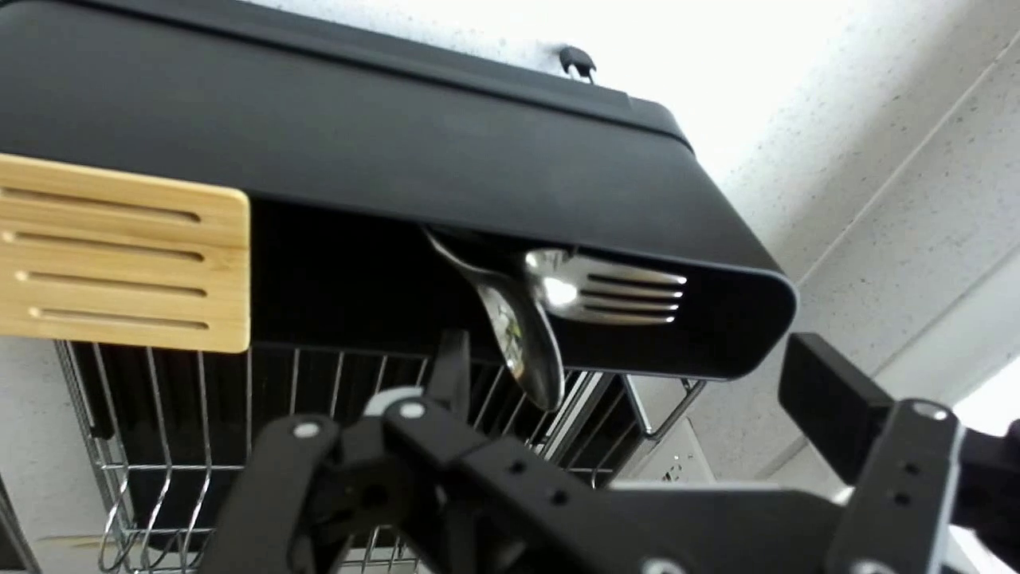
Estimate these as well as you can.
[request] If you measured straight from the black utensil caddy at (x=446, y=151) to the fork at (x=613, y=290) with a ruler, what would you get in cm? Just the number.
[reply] 7.5
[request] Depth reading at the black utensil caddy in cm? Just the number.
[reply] 20.4
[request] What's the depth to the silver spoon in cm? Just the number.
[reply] 20.7
